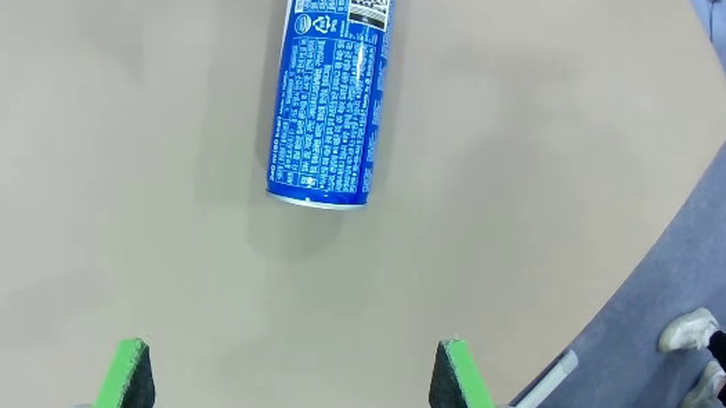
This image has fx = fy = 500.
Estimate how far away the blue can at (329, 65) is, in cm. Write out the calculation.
Physical span ~ 4.9 cm
Edges: (281, 59), (384, 73)
Span in the image = sqrt((384 - 281)**2 + (73 - 59)**2) = 104 px
Depth = focal length * physical span / span in the image = 500 * 4.9 / 104 = 23.6 cm
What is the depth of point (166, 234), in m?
0.28
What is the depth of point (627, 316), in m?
1.35
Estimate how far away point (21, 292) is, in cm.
27.6
